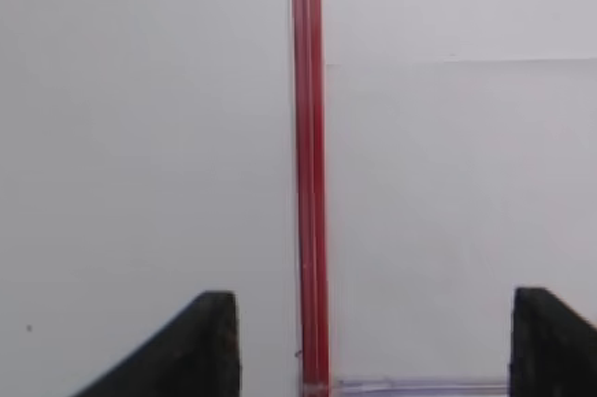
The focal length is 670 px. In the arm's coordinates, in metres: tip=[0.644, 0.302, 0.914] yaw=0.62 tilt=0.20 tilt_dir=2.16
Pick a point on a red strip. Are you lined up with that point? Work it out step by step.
Red strip: pixel (312, 147)
Going straight down, the gripper lands at: (367, 194)
Gap right in the image ≈ -0.021 m
Gap up in the image ≈ 0.019 m
Image right, in the arm's axes = (cos(yaw), sin(yaw)) = (cos(0.62), sin(0.62)) = (0.814, 0.581)
Image up, in the arm's axes = (-sin(yaw), cos(yaw)) = (-0.581, 0.814)
Move = gap right · image right + gap up · image up = -0.021 · (0.814, 0.581) + 0.019 · (-0.581, 0.814) = (-0.028, 0.003) m
New position = tip + move = (0.644, 0.302) + (-0.028, 0.003) = (0.616, 0.305) m
Distance to move = √((-0.028)² + 0.003²) = 0.028 m
Lined up (within 0.02 m)? 0.028 ≥ 0.02, so no
